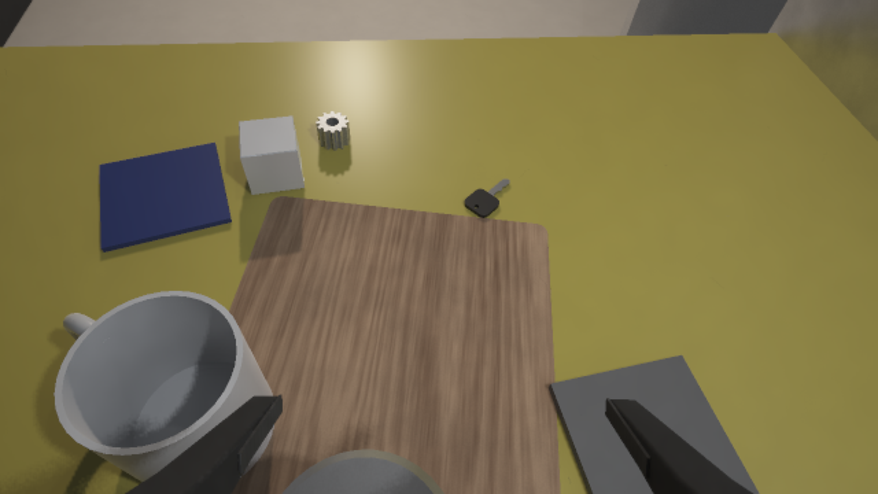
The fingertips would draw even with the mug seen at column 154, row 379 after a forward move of 6.2 in.
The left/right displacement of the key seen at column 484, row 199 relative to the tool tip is 1.3 in right.
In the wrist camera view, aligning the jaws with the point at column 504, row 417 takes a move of 1.5 in right and 3.6 in down.
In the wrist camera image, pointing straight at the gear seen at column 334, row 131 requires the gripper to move up.
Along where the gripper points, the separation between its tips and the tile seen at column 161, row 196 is 10.7 in.
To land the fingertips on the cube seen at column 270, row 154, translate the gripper 5.2 in left, 2.9 in up and 10.4 in forward.
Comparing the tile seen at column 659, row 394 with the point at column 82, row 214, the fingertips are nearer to the tile seen at column 659, row 394.
